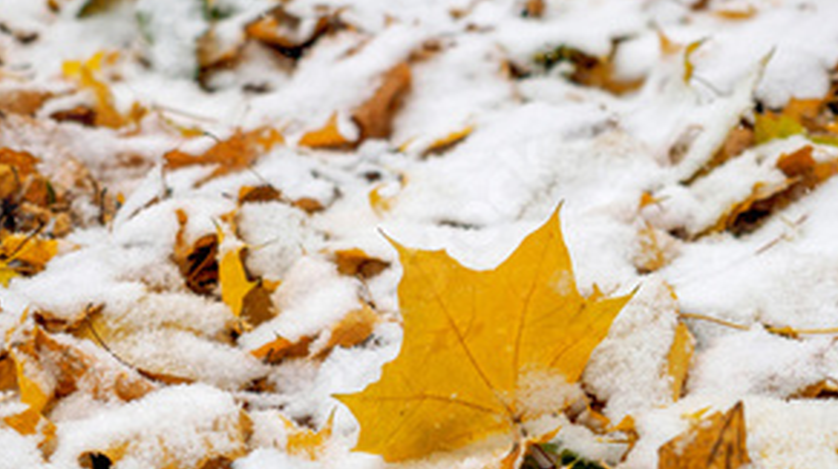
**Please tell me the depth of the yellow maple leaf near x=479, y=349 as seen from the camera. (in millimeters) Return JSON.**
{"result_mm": 448}

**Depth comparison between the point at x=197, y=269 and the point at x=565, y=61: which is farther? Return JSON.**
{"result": "point at x=565, y=61"}

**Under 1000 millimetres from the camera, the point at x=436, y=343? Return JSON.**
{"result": true}

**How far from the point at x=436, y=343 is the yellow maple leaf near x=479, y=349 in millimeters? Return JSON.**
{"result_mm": 19}

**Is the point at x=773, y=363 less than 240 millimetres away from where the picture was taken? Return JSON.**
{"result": false}

